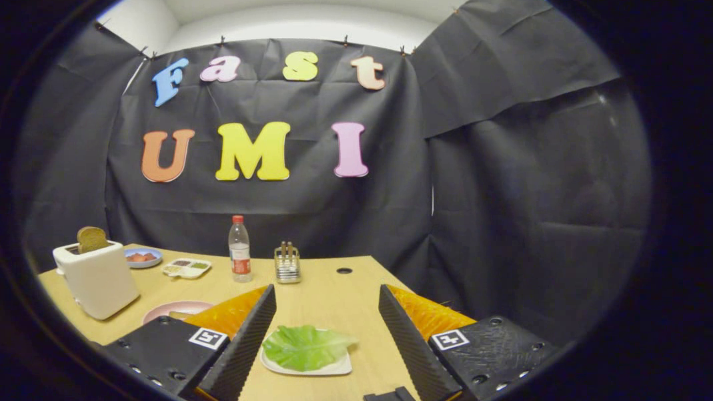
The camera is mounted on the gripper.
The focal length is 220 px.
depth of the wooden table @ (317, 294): 51.9 cm
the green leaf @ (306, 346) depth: 24.8 cm
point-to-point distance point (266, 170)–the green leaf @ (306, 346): 88.1 cm
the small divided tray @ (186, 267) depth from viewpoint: 52.9 cm
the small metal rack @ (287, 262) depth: 59.9 cm
